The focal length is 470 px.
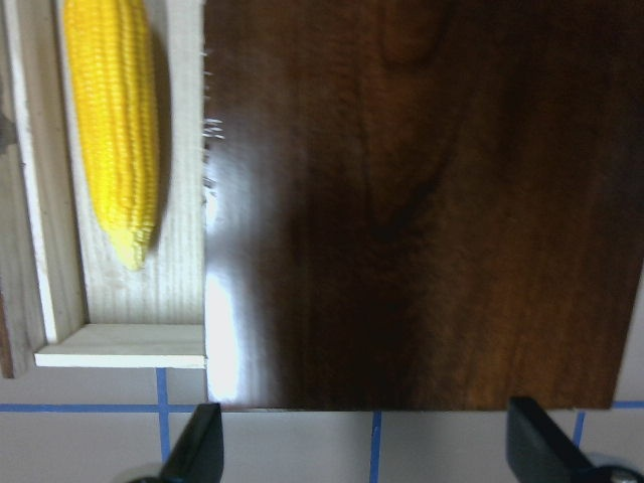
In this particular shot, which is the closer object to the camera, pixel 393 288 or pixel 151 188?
pixel 393 288

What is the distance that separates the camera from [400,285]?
0.26 m

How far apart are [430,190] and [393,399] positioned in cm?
12.0

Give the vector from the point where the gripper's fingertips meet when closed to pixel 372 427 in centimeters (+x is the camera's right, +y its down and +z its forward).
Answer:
(4.0, 14.9, 35.8)

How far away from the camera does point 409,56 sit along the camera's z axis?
230 mm

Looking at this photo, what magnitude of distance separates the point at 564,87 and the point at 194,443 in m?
0.23

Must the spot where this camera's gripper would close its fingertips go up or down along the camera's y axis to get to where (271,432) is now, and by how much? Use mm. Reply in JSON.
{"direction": "down", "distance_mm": 154}

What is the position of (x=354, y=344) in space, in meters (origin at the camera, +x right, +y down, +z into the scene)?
(0.016, 0.058, 0.259)

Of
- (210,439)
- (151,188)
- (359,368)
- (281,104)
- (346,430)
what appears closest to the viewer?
(210,439)

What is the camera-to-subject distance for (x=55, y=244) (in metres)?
0.32

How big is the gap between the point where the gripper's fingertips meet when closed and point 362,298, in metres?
0.10

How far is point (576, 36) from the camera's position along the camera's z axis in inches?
9.13

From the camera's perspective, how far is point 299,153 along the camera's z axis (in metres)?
0.24

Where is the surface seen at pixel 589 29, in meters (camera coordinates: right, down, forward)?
(0.131, -0.105, 0.231)

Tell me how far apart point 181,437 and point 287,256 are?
0.13 metres

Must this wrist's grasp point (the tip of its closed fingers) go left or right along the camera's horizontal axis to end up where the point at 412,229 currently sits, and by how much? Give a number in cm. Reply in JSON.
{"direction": "right", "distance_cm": 3.4}

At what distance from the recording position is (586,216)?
9.88 inches

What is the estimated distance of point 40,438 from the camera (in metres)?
0.51

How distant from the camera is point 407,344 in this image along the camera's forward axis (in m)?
0.26

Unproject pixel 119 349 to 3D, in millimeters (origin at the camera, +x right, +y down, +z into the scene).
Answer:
(-141, 74, 317)

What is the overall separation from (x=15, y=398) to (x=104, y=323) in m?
0.24

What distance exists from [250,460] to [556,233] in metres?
0.42

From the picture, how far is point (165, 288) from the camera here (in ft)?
1.18

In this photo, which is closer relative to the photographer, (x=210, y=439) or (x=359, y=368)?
(x=210, y=439)

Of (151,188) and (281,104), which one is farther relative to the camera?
(151,188)

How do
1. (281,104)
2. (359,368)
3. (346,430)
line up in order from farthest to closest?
(346,430) → (359,368) → (281,104)

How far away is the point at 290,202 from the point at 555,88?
0.15 m
